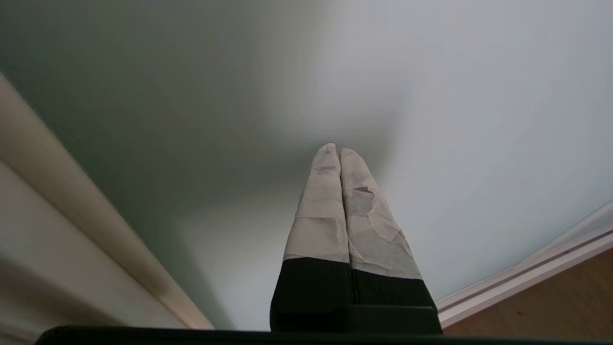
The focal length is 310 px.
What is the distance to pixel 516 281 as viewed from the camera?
841mm

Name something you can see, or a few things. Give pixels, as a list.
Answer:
- frosted glass (455, 120)

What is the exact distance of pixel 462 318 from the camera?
784 mm
